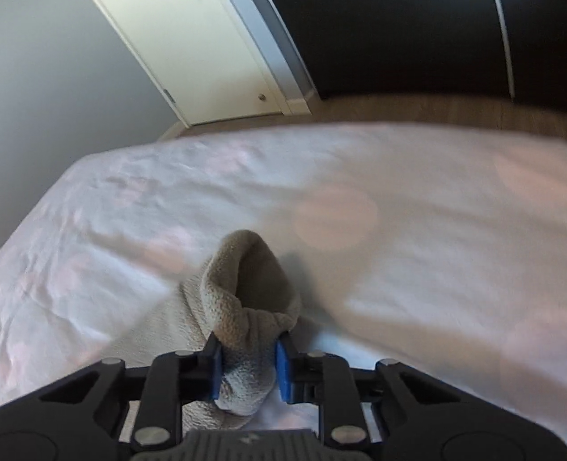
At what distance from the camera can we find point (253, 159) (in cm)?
37.6

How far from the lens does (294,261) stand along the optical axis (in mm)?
249

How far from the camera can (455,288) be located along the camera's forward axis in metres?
0.181

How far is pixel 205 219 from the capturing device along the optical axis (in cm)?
33.4

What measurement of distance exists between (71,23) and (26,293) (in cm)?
168.2

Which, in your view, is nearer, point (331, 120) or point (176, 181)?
point (176, 181)

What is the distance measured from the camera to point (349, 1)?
0.981 metres

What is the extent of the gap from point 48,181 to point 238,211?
1.604m

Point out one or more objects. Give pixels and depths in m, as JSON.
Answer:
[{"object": "white door", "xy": [185, 38], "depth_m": 1.403}]

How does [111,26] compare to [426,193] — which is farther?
[111,26]

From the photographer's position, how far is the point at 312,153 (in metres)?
0.337

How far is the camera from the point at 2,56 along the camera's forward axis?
1.055 metres

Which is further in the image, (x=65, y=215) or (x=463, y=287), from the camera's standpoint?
(x=65, y=215)

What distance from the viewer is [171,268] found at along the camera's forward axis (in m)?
0.303

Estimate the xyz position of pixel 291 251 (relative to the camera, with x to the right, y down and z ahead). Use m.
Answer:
(0.006, 0.016, 0.255)

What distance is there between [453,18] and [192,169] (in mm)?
1002

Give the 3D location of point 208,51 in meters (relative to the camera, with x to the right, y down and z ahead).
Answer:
(-0.338, -0.871, 1.419)

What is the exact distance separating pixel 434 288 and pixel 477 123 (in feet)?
3.445
